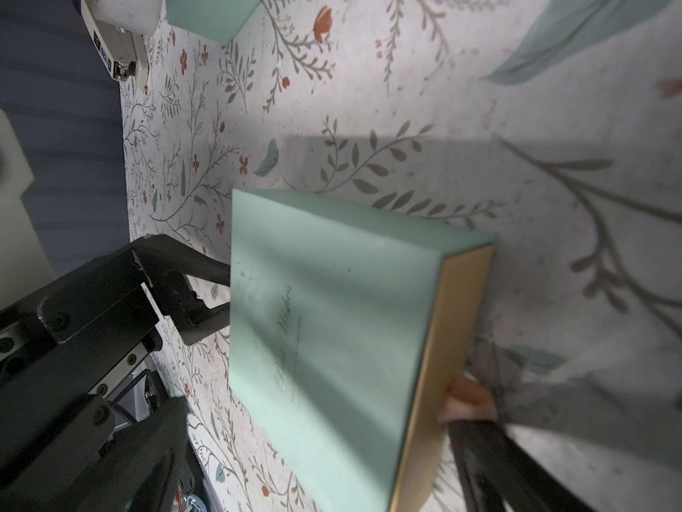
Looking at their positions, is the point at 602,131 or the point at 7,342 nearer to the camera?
the point at 602,131

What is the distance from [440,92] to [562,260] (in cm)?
5.6

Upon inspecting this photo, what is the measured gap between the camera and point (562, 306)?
7.6 centimetres

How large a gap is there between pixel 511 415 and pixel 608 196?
0.060 m

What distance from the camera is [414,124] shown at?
97 mm

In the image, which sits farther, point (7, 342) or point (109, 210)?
point (109, 210)

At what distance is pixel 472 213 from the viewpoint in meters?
0.088

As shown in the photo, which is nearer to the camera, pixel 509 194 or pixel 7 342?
pixel 509 194

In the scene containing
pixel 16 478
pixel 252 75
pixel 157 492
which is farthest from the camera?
pixel 252 75

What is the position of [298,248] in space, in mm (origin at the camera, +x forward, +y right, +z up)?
(91, -14, 2)

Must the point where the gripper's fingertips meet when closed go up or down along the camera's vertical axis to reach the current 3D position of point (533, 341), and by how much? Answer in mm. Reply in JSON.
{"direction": "up", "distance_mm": 28}

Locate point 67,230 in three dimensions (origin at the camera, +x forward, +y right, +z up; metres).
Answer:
(0.467, -0.481, 0.042)

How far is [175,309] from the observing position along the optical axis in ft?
0.525

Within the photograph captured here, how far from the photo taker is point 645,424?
6.9cm

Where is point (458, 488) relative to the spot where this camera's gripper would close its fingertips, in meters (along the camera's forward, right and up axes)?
(0.006, 0.046, -0.024)

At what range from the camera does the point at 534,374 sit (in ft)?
0.271

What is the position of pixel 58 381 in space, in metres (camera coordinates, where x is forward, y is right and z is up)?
(0.115, -0.122, -0.050)

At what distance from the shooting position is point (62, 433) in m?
0.112

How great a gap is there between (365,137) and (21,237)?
0.150 m

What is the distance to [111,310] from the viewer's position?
0.138m

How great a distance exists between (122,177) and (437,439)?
24.78 inches

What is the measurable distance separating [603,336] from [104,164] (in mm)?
656

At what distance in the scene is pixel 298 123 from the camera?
13.7 centimetres

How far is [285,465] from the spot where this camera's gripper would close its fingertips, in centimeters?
11.7

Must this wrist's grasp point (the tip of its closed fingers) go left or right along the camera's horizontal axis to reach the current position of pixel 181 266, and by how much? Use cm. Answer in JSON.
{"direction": "left", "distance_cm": 7.8}

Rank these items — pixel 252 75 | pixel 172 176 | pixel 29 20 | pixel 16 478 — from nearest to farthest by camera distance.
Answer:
pixel 16 478 < pixel 252 75 < pixel 172 176 < pixel 29 20

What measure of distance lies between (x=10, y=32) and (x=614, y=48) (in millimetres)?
662
